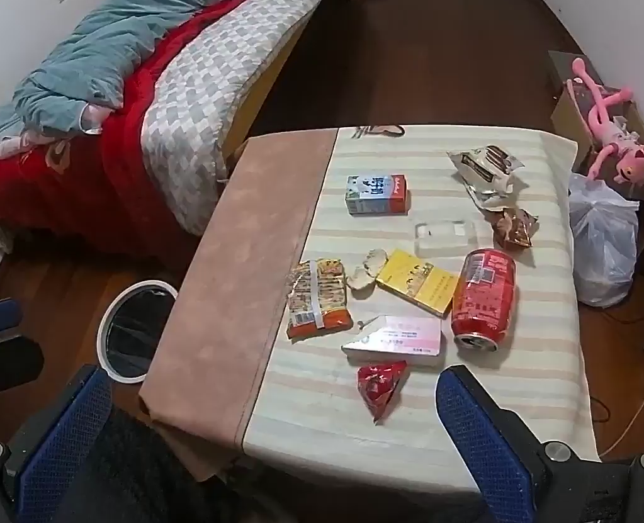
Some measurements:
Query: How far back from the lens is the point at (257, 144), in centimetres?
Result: 75.3 cm
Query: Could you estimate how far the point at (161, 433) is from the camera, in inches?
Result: 20.2 in
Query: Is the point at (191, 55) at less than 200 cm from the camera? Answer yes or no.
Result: yes
